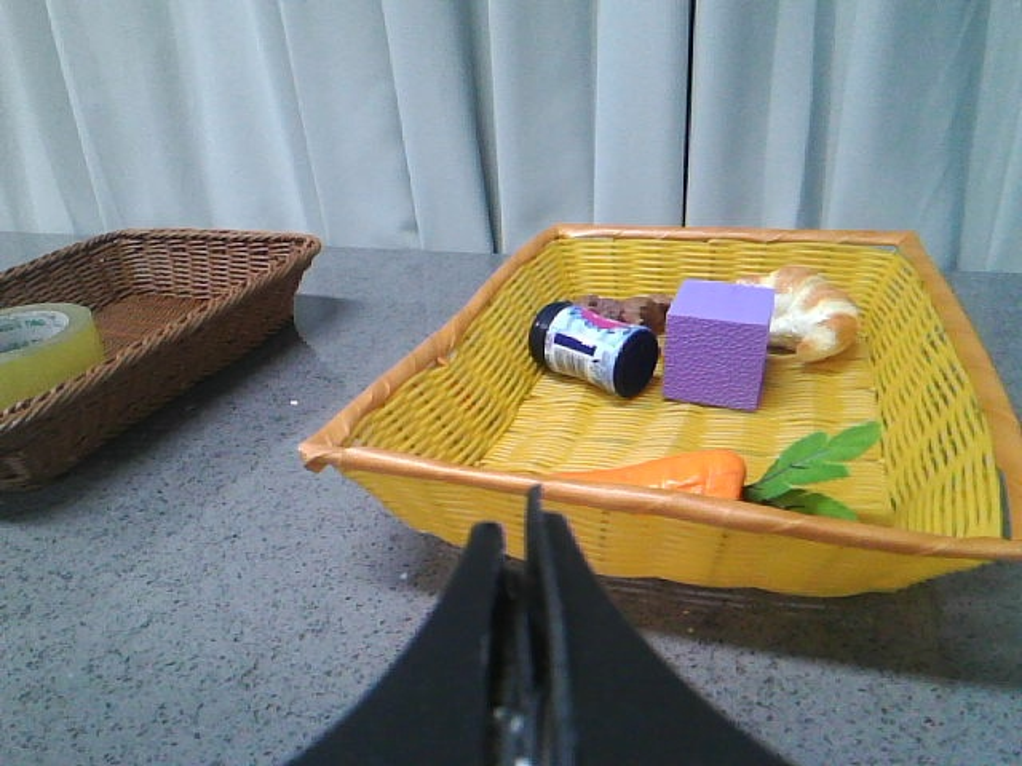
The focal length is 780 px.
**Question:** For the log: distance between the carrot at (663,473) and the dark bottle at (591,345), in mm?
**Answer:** From the carrot at (663,473) to the dark bottle at (591,345) it is 149mm.

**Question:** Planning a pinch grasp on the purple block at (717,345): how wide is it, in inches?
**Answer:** Edge to edge, the purple block at (717,345) spans 2.3in.

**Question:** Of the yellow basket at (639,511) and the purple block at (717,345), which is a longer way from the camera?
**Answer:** Between the yellow basket at (639,511) and the purple block at (717,345), the object deeper in the scene is the purple block.

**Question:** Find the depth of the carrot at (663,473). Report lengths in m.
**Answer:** From where the picture was taken, the carrot at (663,473) is about 0.366m away.

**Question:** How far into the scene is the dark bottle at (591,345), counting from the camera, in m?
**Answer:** The z-distance from the camera to the dark bottle at (591,345) is 0.500m.

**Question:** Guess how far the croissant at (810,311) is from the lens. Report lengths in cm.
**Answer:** From the viewpoint of this photo, the croissant at (810,311) is 52.4cm away.

